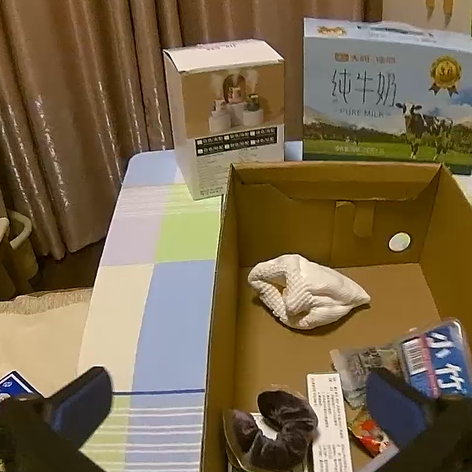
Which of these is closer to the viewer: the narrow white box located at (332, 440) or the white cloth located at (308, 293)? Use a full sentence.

Depth-wise, of the narrow white box located at (332, 440) and the white cloth located at (308, 293), the nearer is the narrow white box.

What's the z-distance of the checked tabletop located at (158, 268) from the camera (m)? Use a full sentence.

The distance between the lens and the checked tabletop located at (158, 268) is 0.496 metres.

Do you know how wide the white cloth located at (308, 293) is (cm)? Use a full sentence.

Side to side, the width of the white cloth located at (308, 293) is about 6.6 centimetres.

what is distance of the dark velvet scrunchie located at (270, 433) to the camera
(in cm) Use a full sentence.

Seen from the camera, the dark velvet scrunchie located at (270, 433) lies at a depth of 27.3 centimetres.

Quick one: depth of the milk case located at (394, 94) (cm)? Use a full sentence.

The z-distance from the camera to the milk case located at (394, 94) is 55.8 centimetres.

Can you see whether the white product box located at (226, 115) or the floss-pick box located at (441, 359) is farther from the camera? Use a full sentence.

Checking the white product box located at (226, 115) against the floss-pick box located at (441, 359), the farther from the camera turns out to be the white product box.

